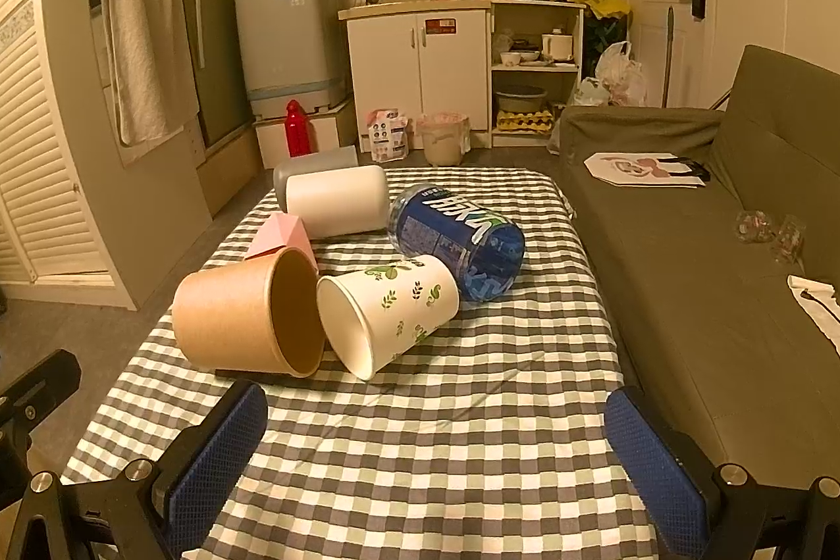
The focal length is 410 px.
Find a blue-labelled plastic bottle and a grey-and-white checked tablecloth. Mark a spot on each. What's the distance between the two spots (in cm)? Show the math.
Blue-labelled plastic bottle: at (458, 237), depth ≈ 29.4 cm
Grey-and-white checked tablecloth: at (438, 484), depth ≈ 19.7 cm
Offset in the image plane ≈ 13.9 cm
Depth offset = 29.4 − 19.7 = 9.7 cm
Straight-line distance = √(offset in the image plane² + depth offset²) = √(13.9² + 9.7²) = 16.9 cm
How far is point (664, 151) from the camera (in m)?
1.085
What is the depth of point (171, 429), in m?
0.220
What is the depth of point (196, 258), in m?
1.348
